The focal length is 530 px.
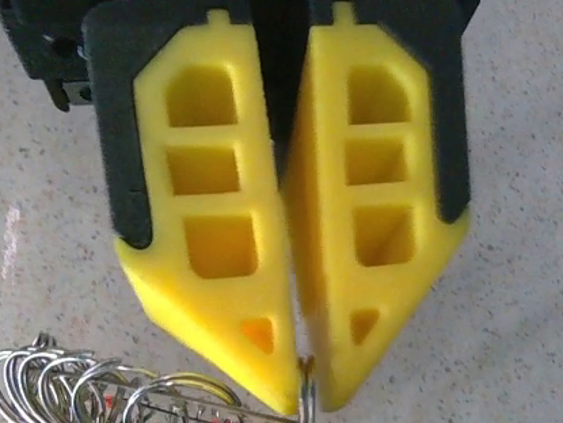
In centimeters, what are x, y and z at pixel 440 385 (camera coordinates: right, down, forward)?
(9.1, 10.0, 29.5)

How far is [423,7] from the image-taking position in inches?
3.64

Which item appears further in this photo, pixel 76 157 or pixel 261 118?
pixel 76 157

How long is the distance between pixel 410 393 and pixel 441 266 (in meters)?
0.229

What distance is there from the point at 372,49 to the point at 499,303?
0.274 m

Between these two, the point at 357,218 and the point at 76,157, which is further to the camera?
the point at 76,157

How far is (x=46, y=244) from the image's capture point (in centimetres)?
29.3

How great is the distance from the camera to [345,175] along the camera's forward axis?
0.087 metres

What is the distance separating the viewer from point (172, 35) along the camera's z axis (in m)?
0.087

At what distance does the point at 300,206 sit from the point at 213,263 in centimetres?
2.5

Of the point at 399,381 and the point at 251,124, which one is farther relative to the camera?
the point at 399,381

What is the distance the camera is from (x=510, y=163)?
363 millimetres

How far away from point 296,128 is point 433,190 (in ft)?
0.100

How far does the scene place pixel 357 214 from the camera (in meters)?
0.087

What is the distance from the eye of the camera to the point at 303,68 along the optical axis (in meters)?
0.097

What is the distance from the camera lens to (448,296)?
1.042ft

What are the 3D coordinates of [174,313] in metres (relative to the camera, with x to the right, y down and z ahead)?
(-0.016, 0.016, 0.081)

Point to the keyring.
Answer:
(305,403)
